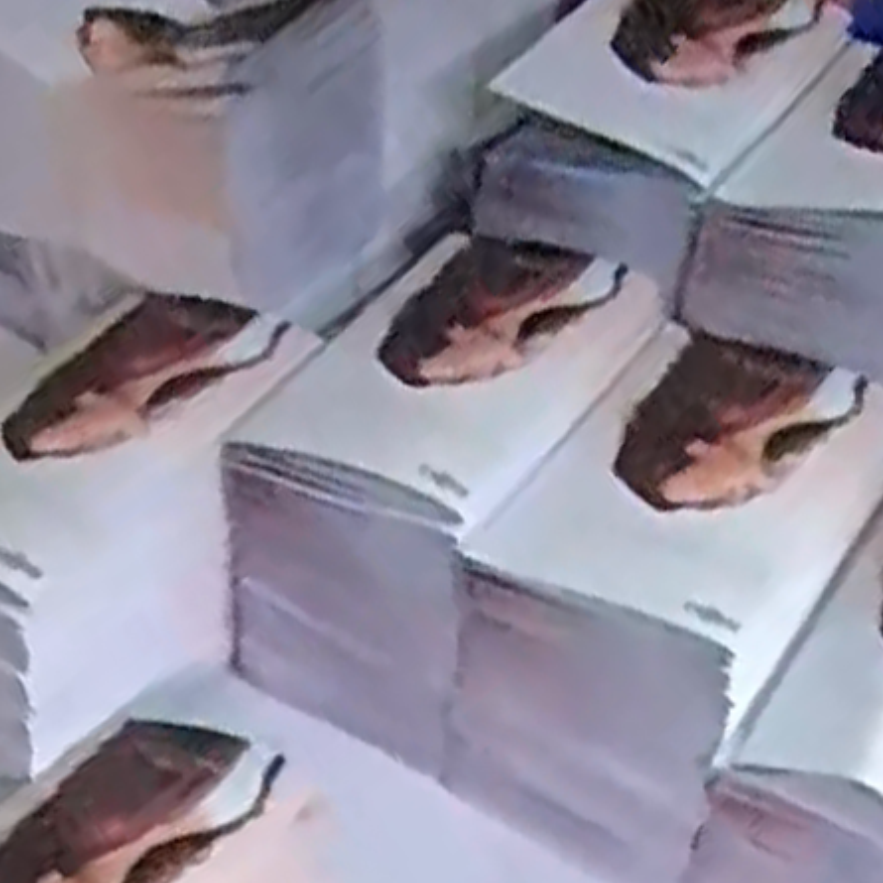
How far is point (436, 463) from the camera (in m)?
0.591
